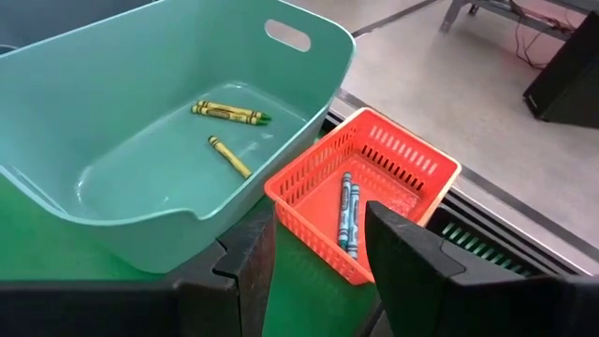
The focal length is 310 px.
(1) If this photo were mirrored left to right, would the part of the teal bin at (168, 140) end up on the left half?
a. no
b. yes
Solution: a.
(2) Placing a thin print of this photo face up on a lightbox and looking down, which side would the teal bin at (168, 140) appear on: left or right?
a. right
b. left
Solution: b.
